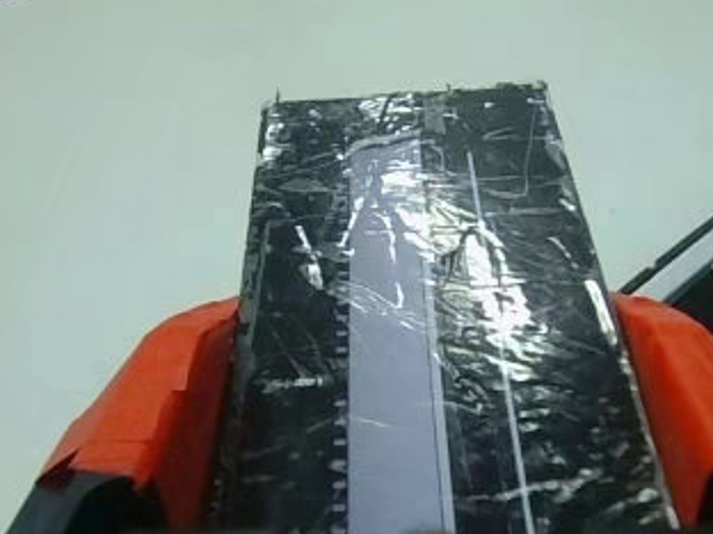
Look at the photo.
* **the point at x=163, y=297 z-depth:** 22.8 cm
* **camera depth of the point at x=113, y=245:** 26.1 cm
* **real distance the point at x=647, y=147 to the point at x=526, y=523:** 22.8 cm
* **camera depth of the point at x=126, y=277:** 24.3 cm
* **farther from lens, the point at x=647, y=147 or the point at x=529, y=480:** the point at x=647, y=147
